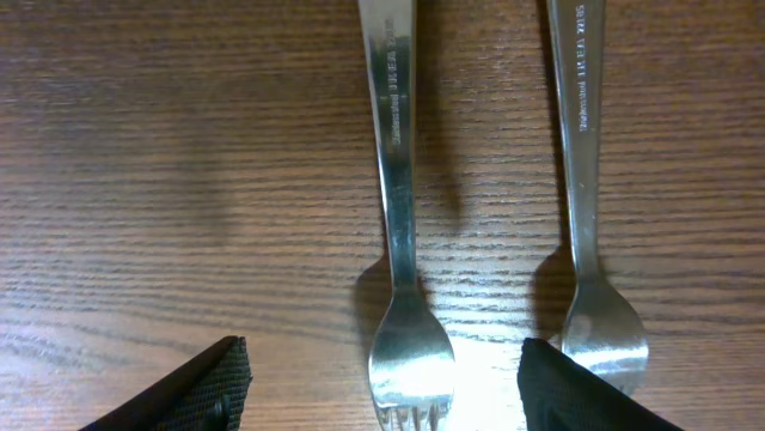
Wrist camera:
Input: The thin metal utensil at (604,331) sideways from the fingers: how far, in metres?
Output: 0.071 right
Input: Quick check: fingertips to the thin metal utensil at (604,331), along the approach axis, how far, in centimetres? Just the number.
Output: 2.4
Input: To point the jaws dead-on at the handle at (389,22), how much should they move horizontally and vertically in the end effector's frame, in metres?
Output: 0.002 right, then 0.075 up
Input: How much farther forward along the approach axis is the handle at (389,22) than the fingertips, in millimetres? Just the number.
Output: 40
